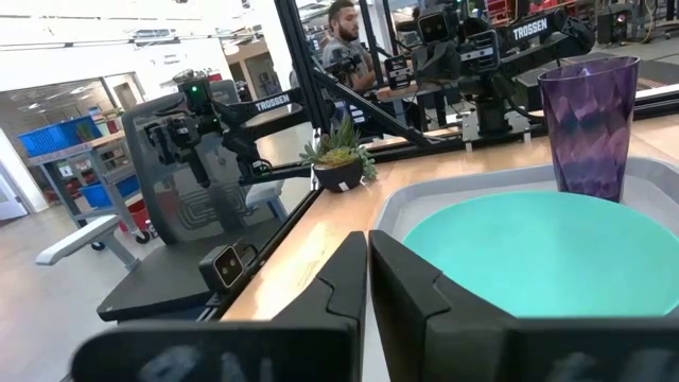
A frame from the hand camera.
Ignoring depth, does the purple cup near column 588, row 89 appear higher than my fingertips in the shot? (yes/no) yes
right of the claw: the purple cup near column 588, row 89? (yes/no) yes
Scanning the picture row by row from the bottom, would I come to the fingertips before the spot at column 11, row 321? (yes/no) no
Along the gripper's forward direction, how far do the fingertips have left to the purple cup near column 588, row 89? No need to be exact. about 26 cm
